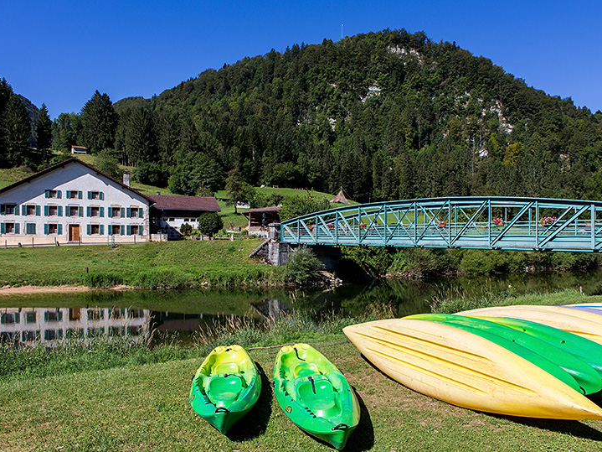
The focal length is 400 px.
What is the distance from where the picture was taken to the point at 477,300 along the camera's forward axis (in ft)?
60.3

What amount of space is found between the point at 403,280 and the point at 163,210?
3036 centimetres

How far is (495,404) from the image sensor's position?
6.35 meters

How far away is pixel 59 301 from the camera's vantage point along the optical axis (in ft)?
75.7

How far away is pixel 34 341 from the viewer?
577 inches

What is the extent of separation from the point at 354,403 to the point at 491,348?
8.52ft

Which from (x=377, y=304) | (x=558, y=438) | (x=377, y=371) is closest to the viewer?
(x=558, y=438)

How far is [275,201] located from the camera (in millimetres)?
65519

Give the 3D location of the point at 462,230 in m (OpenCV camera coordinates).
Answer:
(8.69, 0.23, 21.36)

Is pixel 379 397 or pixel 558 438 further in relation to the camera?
pixel 379 397

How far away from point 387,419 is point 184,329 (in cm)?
1273

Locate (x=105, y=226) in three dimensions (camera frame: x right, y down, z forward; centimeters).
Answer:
(-1959, 9, 4007)

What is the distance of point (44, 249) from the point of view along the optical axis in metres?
32.8

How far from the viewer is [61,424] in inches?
250

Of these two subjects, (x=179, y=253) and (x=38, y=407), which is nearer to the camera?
(x=38, y=407)

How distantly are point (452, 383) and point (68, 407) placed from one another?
22.0ft

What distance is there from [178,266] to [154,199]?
21.6 m

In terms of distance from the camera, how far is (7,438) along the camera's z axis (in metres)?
5.92

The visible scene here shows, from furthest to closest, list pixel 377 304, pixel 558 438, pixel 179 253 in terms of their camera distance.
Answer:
1. pixel 179 253
2. pixel 377 304
3. pixel 558 438

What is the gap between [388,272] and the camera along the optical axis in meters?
37.2

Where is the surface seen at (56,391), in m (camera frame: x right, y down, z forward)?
(-4.74, 3.20, 7.74)

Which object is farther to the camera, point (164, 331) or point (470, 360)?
point (164, 331)

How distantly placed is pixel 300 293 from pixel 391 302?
6615 millimetres
